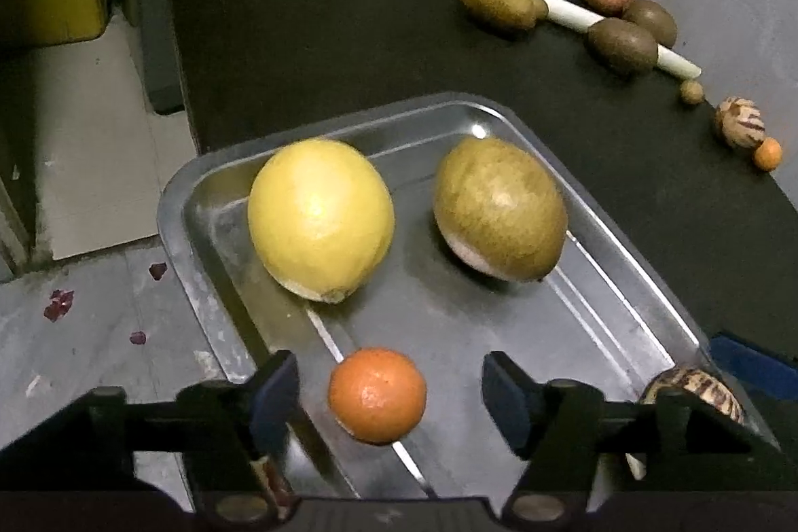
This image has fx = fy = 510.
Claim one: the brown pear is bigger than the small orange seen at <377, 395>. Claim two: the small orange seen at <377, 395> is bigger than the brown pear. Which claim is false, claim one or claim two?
claim two

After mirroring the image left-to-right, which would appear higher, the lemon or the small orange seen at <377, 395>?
the lemon

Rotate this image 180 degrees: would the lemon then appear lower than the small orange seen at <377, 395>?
yes

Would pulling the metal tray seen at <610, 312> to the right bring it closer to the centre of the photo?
no

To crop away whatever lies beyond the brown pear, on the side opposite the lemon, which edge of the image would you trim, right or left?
right

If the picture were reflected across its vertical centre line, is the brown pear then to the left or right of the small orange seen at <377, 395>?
left

